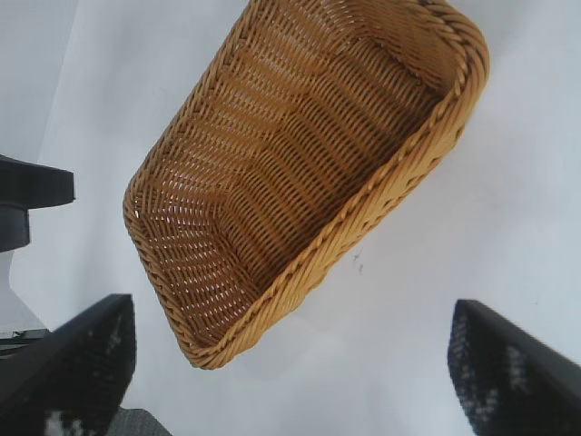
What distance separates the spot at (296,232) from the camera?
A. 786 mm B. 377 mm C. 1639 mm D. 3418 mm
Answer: B. 377 mm
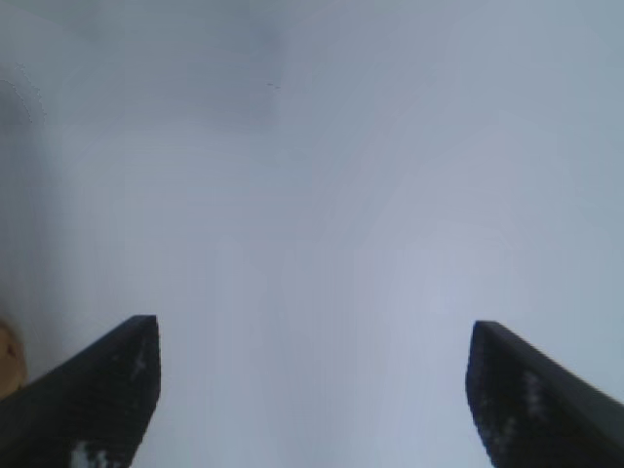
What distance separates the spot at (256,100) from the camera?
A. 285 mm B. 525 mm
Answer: A. 285 mm
